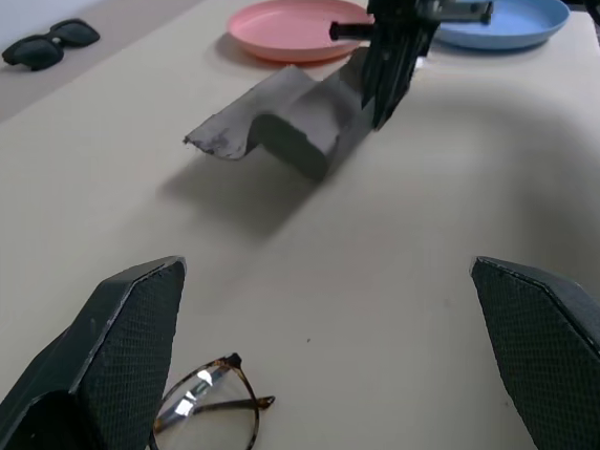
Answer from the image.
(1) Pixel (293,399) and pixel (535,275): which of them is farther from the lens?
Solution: pixel (293,399)
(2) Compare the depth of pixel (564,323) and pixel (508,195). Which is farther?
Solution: pixel (508,195)
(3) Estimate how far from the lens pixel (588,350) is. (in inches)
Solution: 2.5
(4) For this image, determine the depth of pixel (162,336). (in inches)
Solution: 3.3
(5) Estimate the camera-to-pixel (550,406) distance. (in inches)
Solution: 2.8
